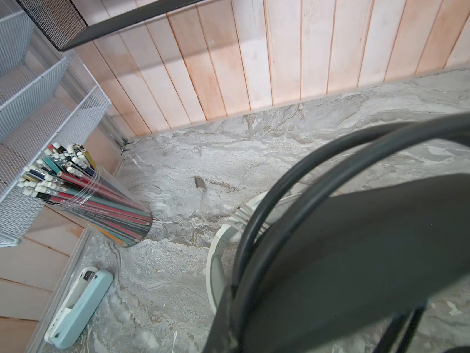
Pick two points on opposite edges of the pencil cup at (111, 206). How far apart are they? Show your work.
Actual size ≈ 17.8 cm
Edge pixels: (58, 173), (148, 230)
Size in pixels = √((148 - 58)² + (230 - 173)²) = 107 px
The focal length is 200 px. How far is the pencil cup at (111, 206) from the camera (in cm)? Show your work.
Distance from the camera = focal length × actual size / size in pixels = 200 × 17.8 / 107 = 33.3 cm
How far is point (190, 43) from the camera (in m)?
0.459
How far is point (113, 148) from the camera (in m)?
0.604
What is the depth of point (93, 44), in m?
0.460
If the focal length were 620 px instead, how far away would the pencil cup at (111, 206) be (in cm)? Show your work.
Distance from the camera = focal length × actual size / size in pixels = 620 × 17.8 / 107 = 103.1 cm
